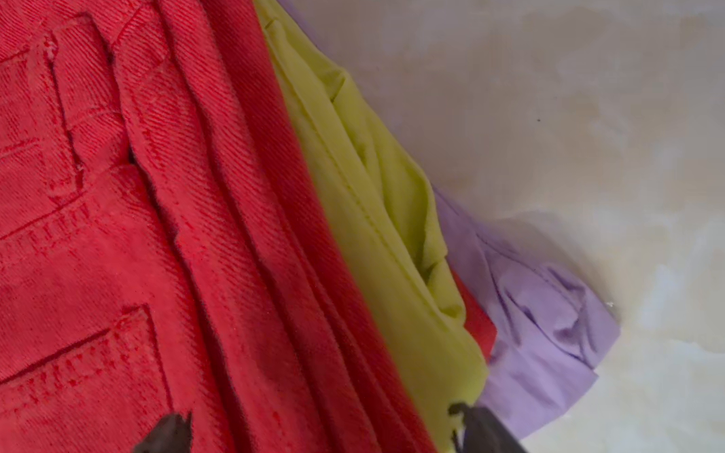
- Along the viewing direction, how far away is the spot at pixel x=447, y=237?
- 19.0 centimeters
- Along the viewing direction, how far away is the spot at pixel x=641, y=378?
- 18.8 centimeters
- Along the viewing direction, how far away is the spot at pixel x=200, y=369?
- 11.9 centimeters
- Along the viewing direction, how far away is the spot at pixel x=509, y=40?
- 20.4 centimeters
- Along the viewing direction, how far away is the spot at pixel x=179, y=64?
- 13.0 centimeters
